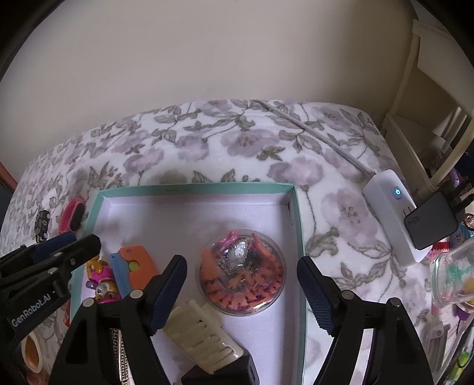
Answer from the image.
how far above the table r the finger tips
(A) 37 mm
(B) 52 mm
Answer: A
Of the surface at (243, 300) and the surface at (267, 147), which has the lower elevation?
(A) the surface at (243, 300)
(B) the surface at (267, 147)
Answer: B
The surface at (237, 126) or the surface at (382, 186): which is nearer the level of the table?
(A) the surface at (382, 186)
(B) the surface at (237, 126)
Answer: B
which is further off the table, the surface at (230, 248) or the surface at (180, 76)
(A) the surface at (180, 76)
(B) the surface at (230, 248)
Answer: A
